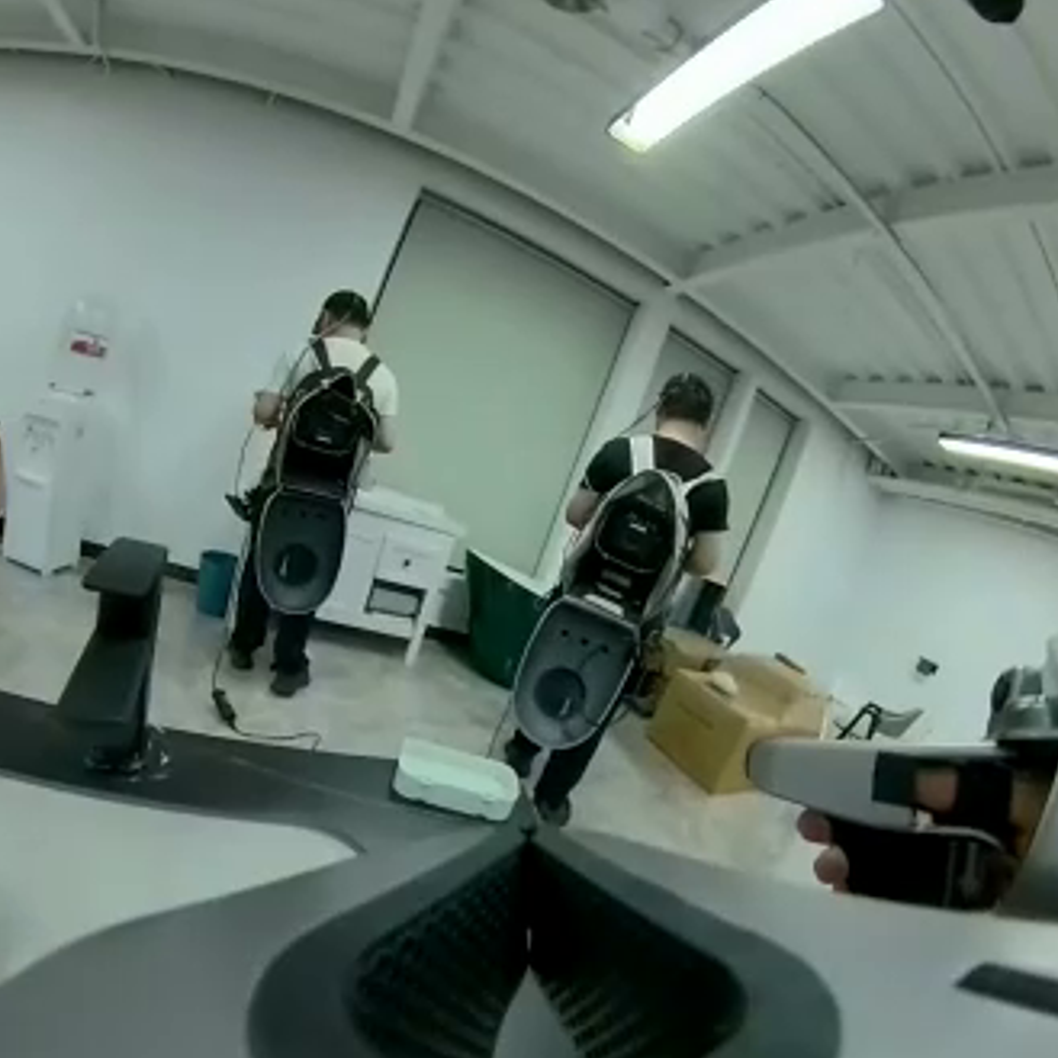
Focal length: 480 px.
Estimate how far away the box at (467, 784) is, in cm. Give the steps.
Actual size: about 12.0 cm
Opposite edges: (398, 765), (515, 798)
Size in pixels = sqrt((515 - 398)^2 + (798 - 765)^2) = 122 px
Distance from the camera = focal length * actual size / size in pixels = 480 * 12.0 / 122 = 47.2 cm
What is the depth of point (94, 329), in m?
1.670
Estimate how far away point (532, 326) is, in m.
2.824
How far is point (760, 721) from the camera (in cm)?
229.6
